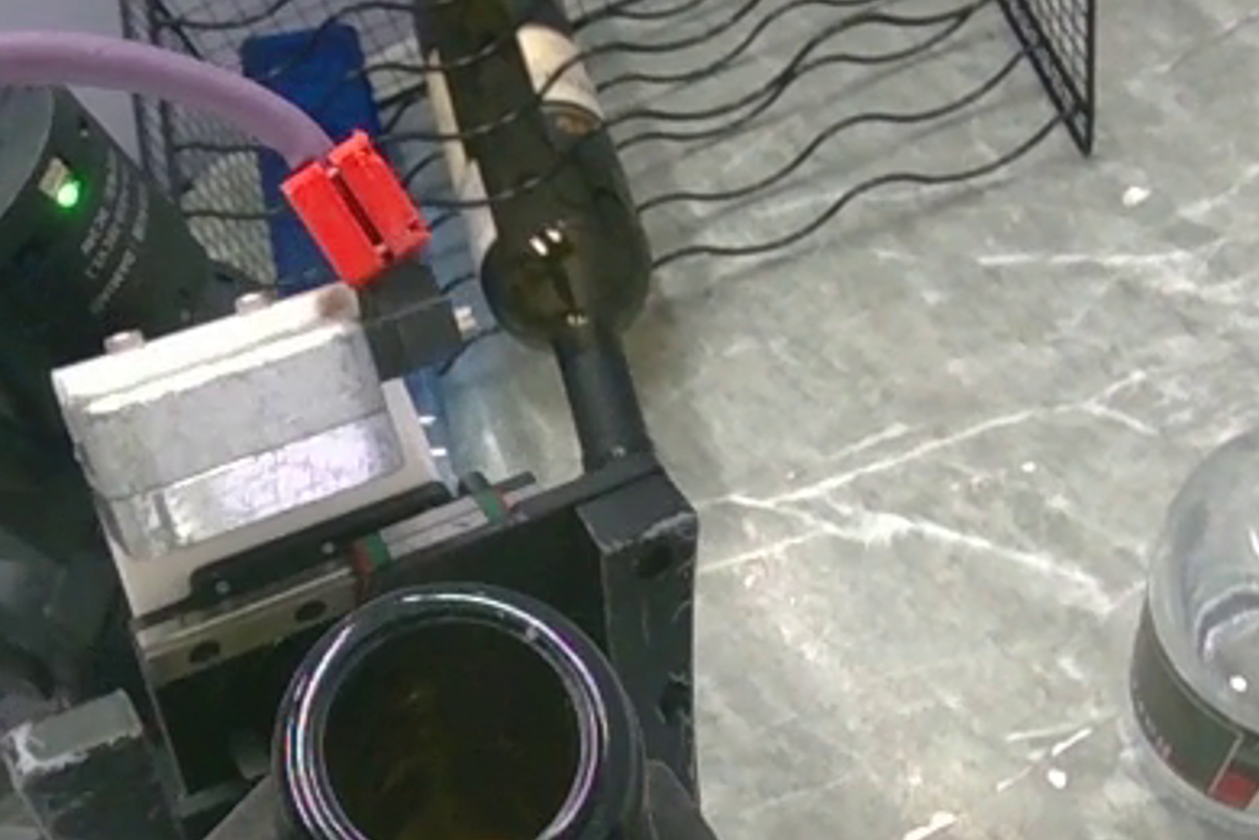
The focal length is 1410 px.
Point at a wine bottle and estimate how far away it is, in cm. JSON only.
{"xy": [563, 253], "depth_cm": 58.6}
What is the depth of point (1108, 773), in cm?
51.0
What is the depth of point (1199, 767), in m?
0.450
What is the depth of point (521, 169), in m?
0.598
